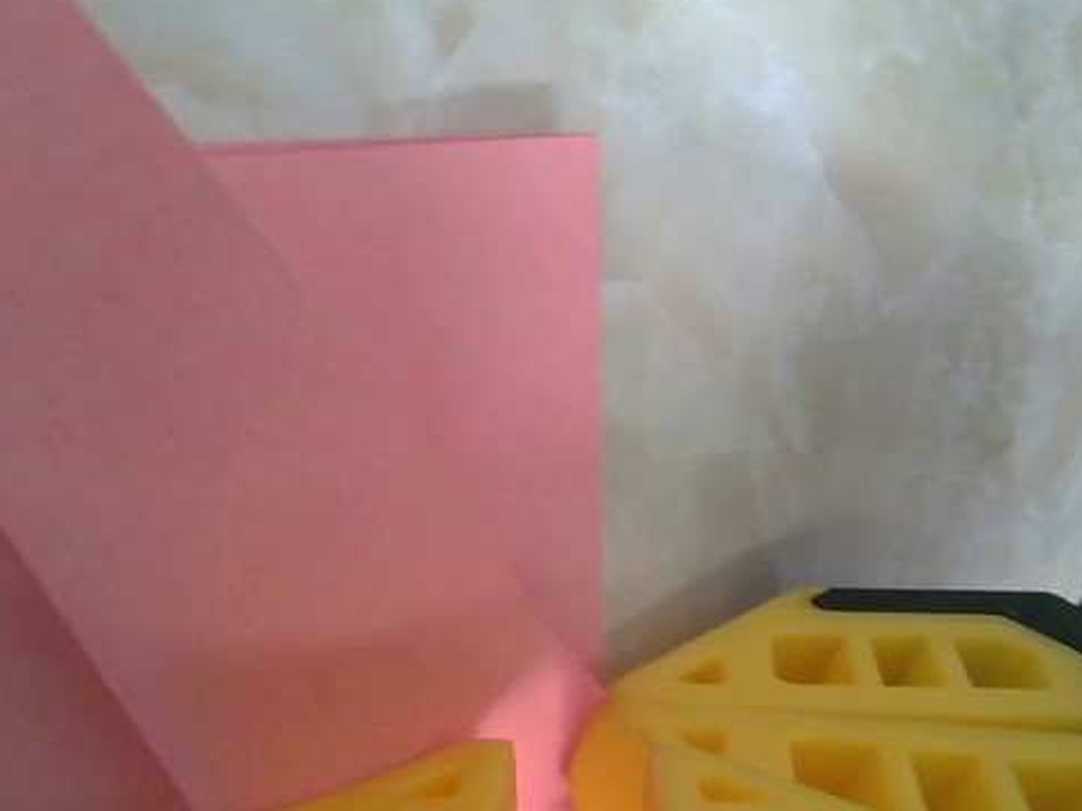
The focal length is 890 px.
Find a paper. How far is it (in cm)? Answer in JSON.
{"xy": [255, 532], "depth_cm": 7.3}
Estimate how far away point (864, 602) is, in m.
0.110
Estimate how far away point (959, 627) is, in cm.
10.2
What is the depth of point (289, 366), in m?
0.075
